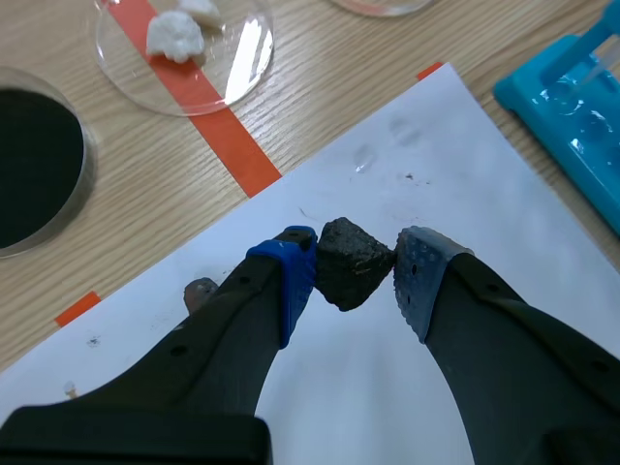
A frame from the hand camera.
Estimate the camera's range to the white paper near (x=436, y=183). In cm, please.
19.9

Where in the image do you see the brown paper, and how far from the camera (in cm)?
can't see any brown paper

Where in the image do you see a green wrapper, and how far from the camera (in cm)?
green wrapper not visible

